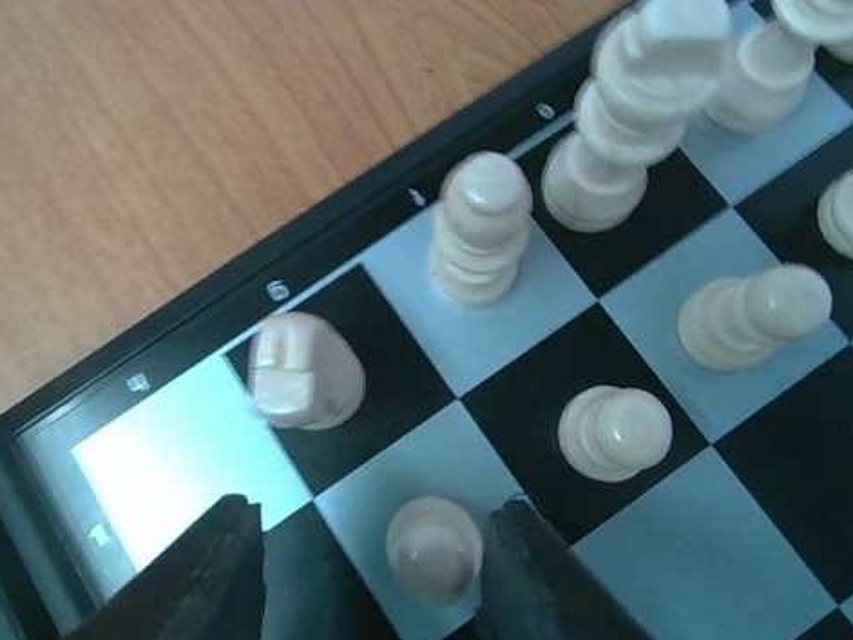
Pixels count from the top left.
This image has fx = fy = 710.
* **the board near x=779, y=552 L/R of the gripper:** right
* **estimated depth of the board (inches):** 5
